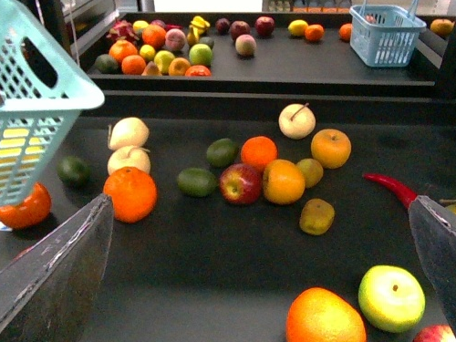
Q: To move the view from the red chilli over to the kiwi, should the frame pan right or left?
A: left
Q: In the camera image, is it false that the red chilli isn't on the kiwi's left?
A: no
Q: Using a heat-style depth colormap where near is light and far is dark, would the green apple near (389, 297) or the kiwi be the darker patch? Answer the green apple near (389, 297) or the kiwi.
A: the kiwi
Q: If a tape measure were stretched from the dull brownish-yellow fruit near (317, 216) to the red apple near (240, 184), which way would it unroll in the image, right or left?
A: left
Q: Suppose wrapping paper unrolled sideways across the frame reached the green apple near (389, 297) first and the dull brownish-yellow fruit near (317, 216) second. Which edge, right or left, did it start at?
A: right
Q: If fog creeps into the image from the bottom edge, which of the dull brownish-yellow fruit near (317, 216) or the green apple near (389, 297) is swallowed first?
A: the green apple
